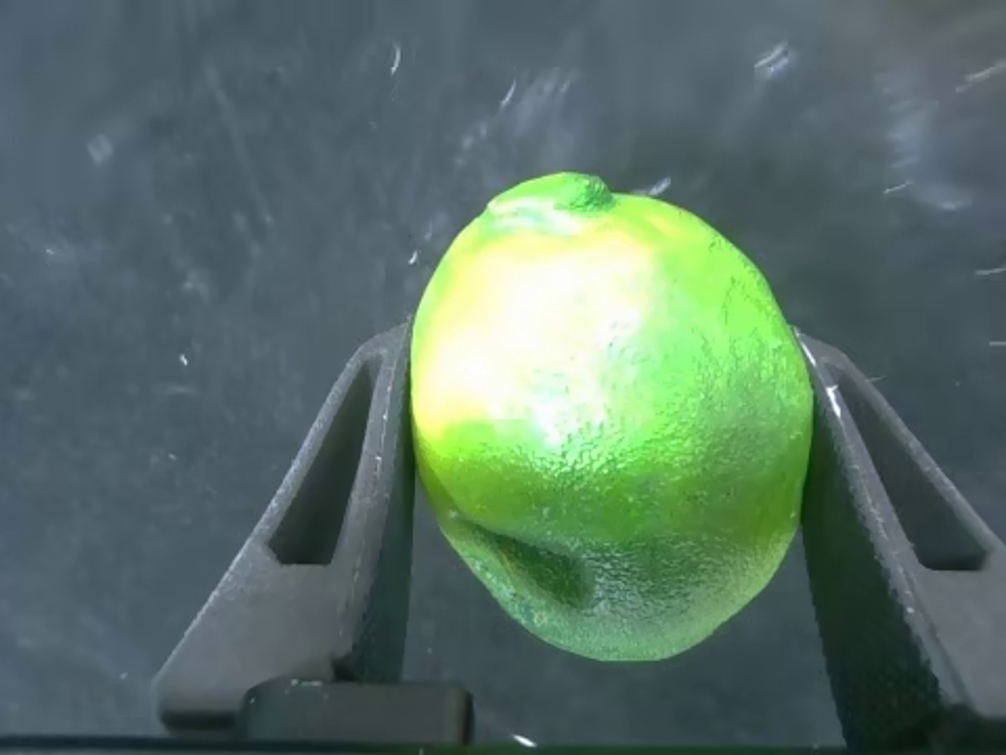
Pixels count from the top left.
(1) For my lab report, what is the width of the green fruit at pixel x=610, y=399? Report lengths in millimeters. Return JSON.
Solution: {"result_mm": 56}
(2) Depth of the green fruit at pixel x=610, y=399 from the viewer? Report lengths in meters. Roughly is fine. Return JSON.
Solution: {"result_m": 0.08}
